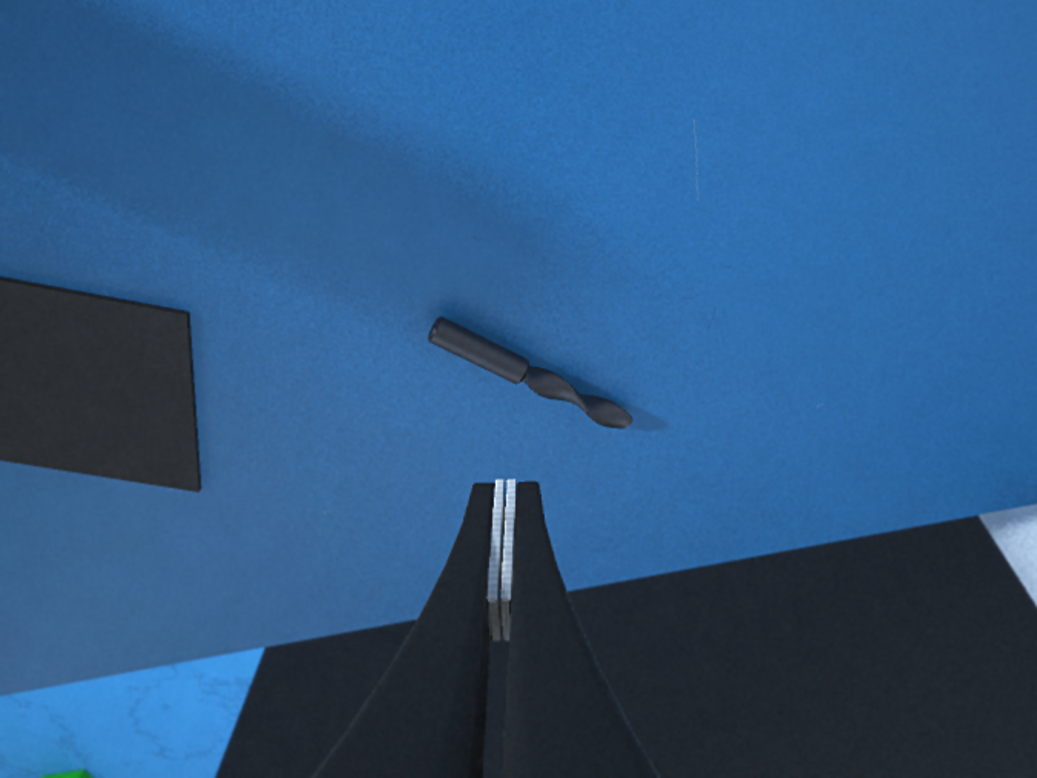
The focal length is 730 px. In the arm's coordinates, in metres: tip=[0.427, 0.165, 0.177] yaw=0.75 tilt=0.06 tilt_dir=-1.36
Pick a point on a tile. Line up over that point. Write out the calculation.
Tile: pixel (97, 385)
Going straight down, the gripper lands at: (526, 285)
Offset right in the image ≈ -0.161 m
Offset up in the image ≈ -0.040 m
Image right, in the arm's axes = (cos(yaw), sin(yaw)) = (cos(0.75), sin(0.75)) = (0.732, 0.682)
Image up, in the arm's axes = (-sin(yaw), cos(yaw)) = (-0.682, 0.732)
Move = offset right × image right + offset up × image up = -0.161 × (0.732, 0.682) + (-0.040) × (-0.682, 0.732) = (-0.091, -0.139) m
Target = tip + move = (0.427, 0.165) + (-0.091, -0.139) = (0.336, 0.026) m
Distance to move = √((-0.091)² + (-0.139)²) = 0.166 m
Already lined up (within 0.02 m)? 0.166 ≥ 0.02, so no
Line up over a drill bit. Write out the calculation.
Drill bit: pixel (522, 369)
Going straight down, the gripper lands at: (526, 285)
Offset right in the image ≈ -0.003 m
Offset up in the image ≈ -0.029 m
Image right, in the arm's axes = (cos(yaw), sin(yaw)) = (cos(0.75), sin(0.75)) = (0.732, 0.682)
Image up, in the arm's axes = (-sin(yaw), cos(yaw)) = (-0.682, 0.732)
Move = offset right × image right + offset up × image up = -0.003 × (0.732, 0.682) + (-0.029) × (-0.682, 0.732) = (0.018, -0.023) m
Target = tip + move = (0.427, 0.165) + (0.018, -0.023) = (0.445, 0.142) m
Distance to move = √(0.018² + (-0.023)²) = 0.029 m
Already lined up (within 0.02 m)? 0.029 ≥ 0.02, so no
